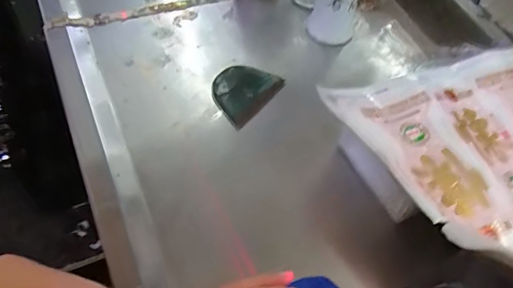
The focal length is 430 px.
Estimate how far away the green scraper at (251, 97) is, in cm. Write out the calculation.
Edge pixels: (231, 125), (280, 76)
True span ≈ 7.5 cm
Apparent span = √((280 - 231)² + (125 - 76)²) = 69 px
Depth = focal length × true span / apparent span = 430 × 7.5 / 69 = 46.7 cm
